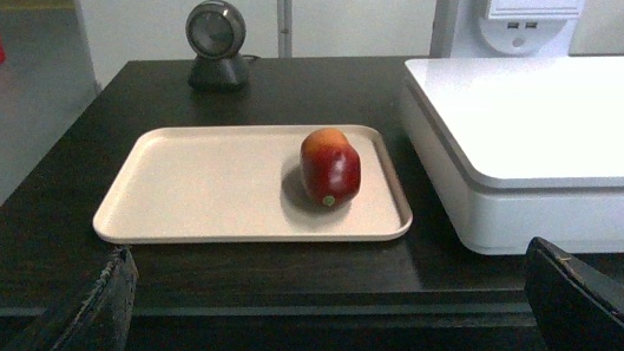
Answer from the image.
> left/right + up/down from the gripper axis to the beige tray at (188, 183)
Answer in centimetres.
Shift 11.3 cm to the left and 21.5 cm down.
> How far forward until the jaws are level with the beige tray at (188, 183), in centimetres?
The beige tray at (188, 183) is 36.1 cm ahead.
